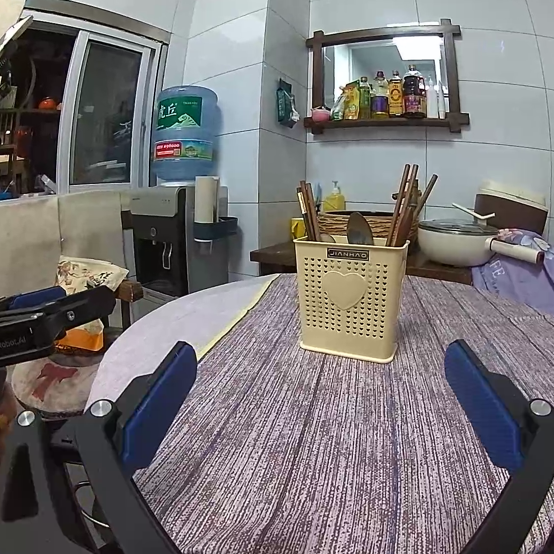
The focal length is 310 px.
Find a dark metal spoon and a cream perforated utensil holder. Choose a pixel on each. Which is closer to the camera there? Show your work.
Dark metal spoon: at (359, 233), depth ≈ 42.5 cm
Cream perforated utensil holder: at (348, 287), depth ≈ 38.3 cm
Comparison: 38.3 < 42.5
Closer: cream perforated utensil holder
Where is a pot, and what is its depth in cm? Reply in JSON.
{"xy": [449, 242], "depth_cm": 88.4}
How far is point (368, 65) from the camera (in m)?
1.318
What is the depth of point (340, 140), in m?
1.430
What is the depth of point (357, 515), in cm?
15.8
